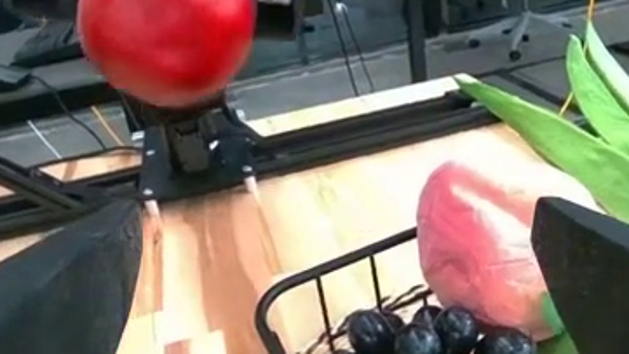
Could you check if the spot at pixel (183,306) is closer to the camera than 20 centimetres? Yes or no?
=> no
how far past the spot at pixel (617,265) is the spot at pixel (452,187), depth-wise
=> about 13.7 centimetres
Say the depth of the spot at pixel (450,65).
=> about 323.3 centimetres
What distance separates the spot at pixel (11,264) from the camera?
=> about 7.6 centimetres
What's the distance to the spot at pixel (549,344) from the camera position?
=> about 21.7 centimetres
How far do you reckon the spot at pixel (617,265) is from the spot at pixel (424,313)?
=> about 14.8 centimetres
